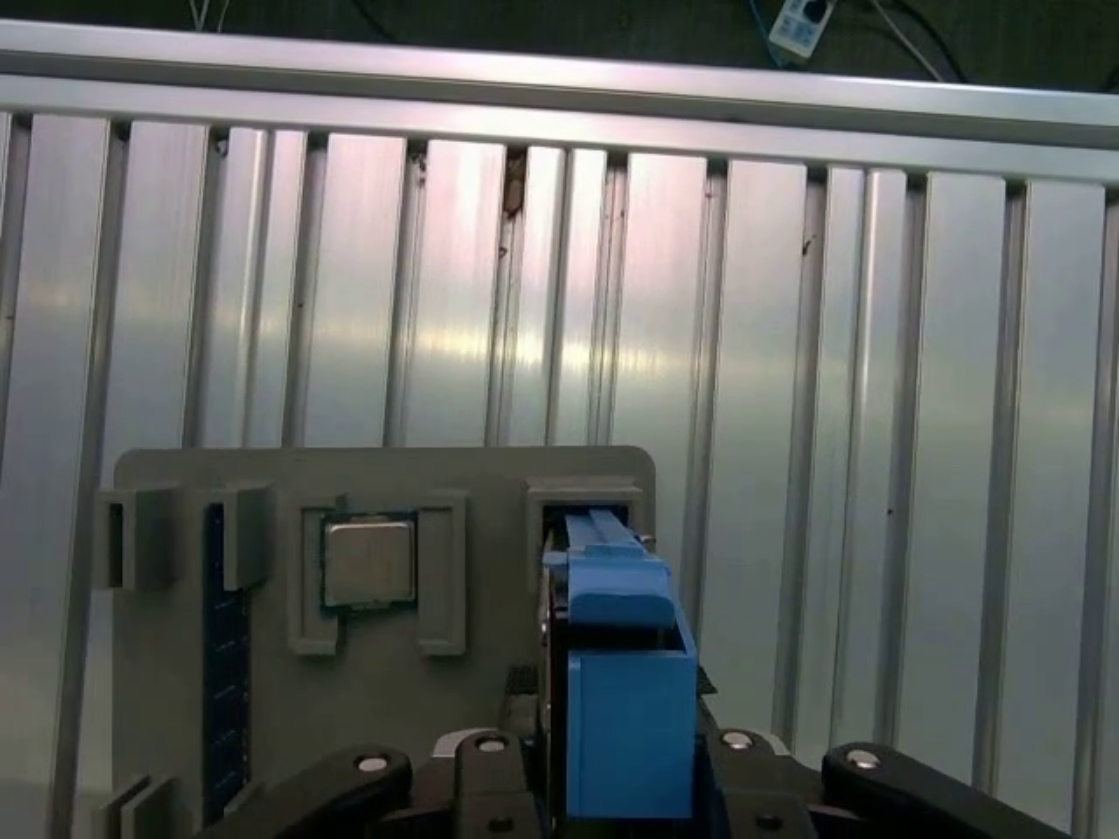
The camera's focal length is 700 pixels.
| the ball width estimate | no ball in this image |
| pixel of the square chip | [369, 563] |
